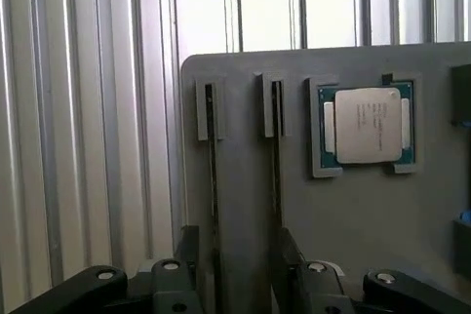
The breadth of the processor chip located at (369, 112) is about 0.04 metres.
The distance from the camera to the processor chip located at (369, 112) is 0.22 metres.
